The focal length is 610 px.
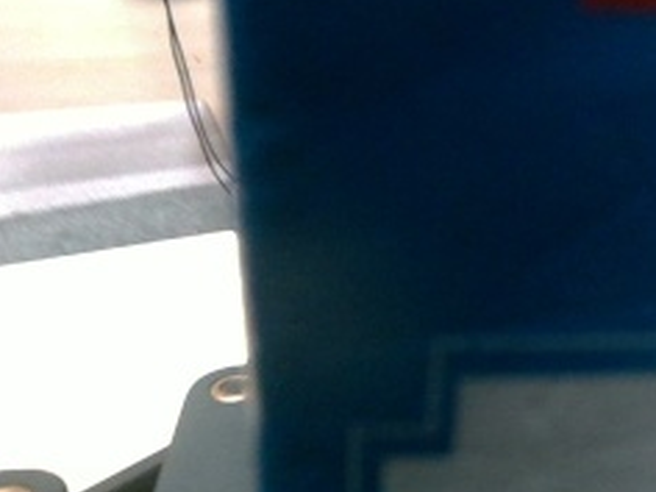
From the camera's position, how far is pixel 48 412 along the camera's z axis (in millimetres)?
336

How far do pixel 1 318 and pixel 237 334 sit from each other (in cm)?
14.2

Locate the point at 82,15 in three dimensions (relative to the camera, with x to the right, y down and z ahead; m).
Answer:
(-0.500, -0.473, 1.290)

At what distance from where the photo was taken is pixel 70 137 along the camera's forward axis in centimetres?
143.3

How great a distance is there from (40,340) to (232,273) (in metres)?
0.125

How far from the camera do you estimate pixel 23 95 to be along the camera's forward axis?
4.380 feet

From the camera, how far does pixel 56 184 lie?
1.484 metres

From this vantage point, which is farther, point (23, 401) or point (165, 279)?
point (165, 279)

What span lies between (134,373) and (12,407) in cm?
6.2

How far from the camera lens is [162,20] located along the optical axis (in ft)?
4.453

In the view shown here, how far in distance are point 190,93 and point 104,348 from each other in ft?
3.897

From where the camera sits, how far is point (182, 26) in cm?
137.8

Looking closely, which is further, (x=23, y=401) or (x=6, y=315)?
(x=6, y=315)

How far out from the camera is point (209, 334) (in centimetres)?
38.7

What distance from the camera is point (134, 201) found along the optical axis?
156.3cm

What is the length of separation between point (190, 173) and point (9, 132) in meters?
0.404

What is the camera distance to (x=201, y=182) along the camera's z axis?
162.5 cm

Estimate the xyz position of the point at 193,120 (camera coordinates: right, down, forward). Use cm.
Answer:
(-32.3, -30.4, 150.8)

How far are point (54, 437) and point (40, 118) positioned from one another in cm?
122.5

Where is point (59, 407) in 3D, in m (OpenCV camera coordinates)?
(-0.144, 0.087, 0.339)
